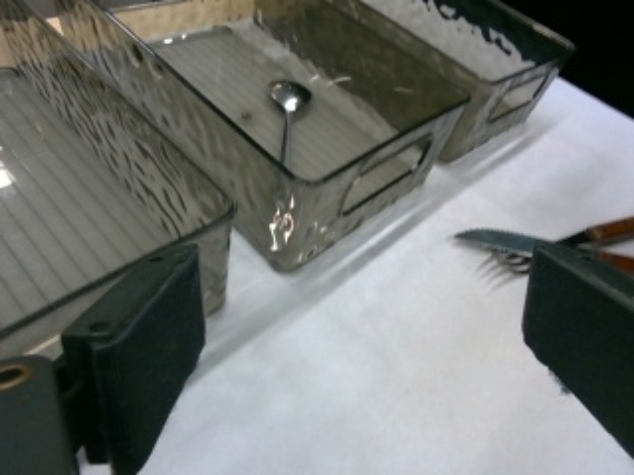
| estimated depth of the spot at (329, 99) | 37.4 centimetres |
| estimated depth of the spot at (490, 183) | 34.8 centimetres |
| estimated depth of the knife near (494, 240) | 29.3 centimetres |
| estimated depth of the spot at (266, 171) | 20.7 centimetres |
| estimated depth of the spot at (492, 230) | 29.8 centimetres |
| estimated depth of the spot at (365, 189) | 31.3 centimetres |
